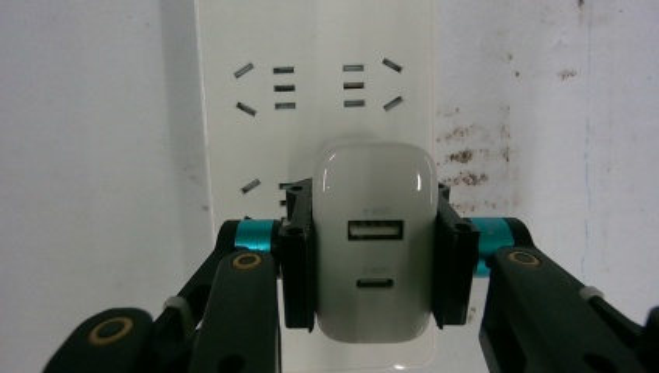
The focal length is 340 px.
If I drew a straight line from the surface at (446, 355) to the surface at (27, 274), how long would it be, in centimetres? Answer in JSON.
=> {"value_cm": 20.3}
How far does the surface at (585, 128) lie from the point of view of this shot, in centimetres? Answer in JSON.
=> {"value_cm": 15.6}
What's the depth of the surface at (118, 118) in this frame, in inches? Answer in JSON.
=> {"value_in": 5.9}
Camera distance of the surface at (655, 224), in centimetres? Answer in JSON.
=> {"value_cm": 16.2}
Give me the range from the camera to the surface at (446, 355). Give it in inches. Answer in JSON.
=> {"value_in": 6.5}
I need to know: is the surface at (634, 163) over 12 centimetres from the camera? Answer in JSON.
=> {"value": true}
